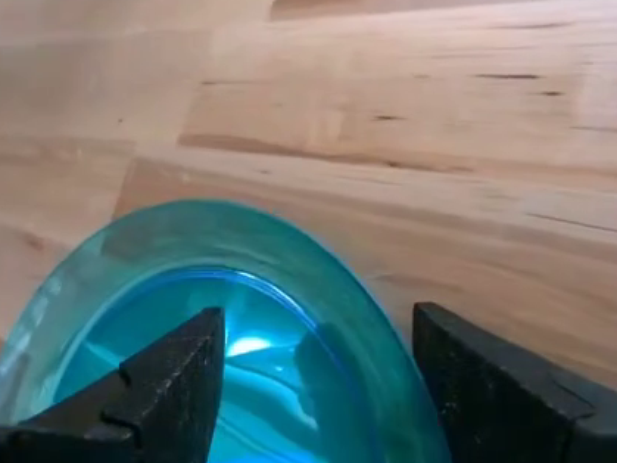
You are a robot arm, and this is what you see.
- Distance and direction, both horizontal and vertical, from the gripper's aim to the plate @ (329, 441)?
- 0.1 cm right and 2.5 cm down in the gripper's frame.
